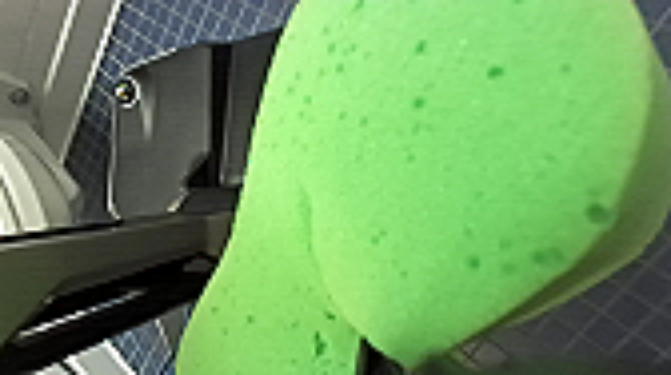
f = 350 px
I need the actual distance from the point at (49, 261) to the point at (45, 101), not the on-screen one.
44.6 inches
Camera distance of the point at (49, 261)?
7.2 inches
please estimate depth for the point at (45, 101)
40.5 inches
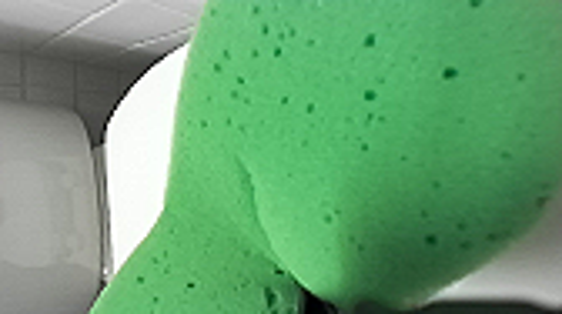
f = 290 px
I need the actual distance from the point at (51, 178) to the point at (48, 292), not the on-screen one.
6.3 inches
Camera distance of the point at (85, 288)?
17.4 inches
please estimate depth for the point at (18, 192)
15.3 inches
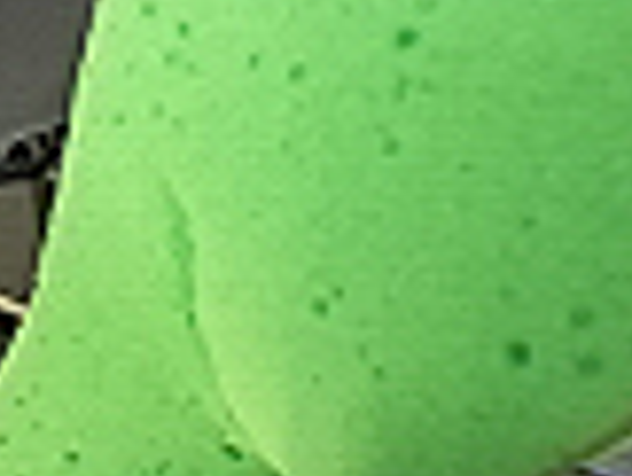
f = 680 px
I need the actual distance from the point at (19, 222) to the point at (35, 66), not the on-screen one.
7.2 inches
Camera distance of the point at (19, 222)?
13.0 inches
please estimate depth for the point at (3, 222)
12.9 inches
